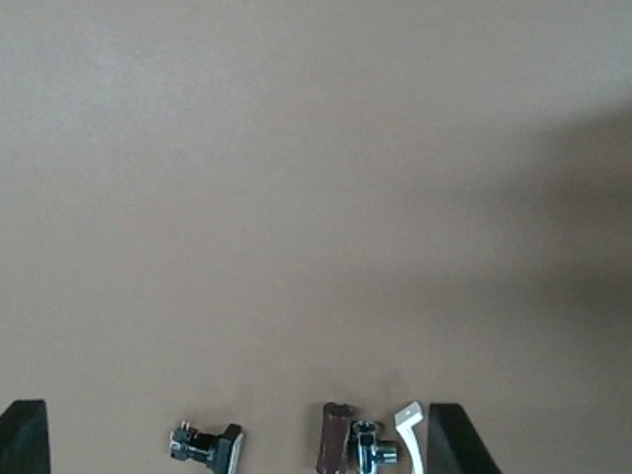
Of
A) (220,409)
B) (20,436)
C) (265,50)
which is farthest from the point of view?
(220,409)

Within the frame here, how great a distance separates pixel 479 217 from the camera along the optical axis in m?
0.59

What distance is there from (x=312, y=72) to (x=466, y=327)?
0.27m

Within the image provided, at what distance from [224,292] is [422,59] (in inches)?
10.97

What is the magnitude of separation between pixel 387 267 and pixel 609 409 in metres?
0.24

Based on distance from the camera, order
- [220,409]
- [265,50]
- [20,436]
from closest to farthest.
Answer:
[20,436] → [265,50] → [220,409]

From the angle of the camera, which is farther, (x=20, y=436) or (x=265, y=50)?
(x=265, y=50)

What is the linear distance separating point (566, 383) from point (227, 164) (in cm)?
37.1

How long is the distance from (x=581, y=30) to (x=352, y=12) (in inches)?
7.92

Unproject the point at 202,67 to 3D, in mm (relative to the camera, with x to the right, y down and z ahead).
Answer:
(-103, -153, 572)

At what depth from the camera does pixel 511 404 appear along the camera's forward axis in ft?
2.04

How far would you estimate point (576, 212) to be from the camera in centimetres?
59.3

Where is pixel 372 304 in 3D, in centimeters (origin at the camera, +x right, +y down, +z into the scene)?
(5.2, 6.1, 60.6)

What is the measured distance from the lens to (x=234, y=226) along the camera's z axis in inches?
23.41

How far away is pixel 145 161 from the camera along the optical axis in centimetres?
58.5

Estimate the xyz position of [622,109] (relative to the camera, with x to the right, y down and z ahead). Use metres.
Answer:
(0.271, -0.114, 0.580)

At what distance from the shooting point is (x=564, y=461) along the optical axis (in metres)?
0.63

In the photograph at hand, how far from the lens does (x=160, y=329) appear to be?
0.61 meters

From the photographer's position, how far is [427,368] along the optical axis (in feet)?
2.02

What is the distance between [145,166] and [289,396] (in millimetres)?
254

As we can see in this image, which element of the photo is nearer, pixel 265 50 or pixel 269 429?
pixel 265 50

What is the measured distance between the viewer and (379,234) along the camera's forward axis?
596 mm

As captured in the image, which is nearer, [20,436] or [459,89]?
[20,436]
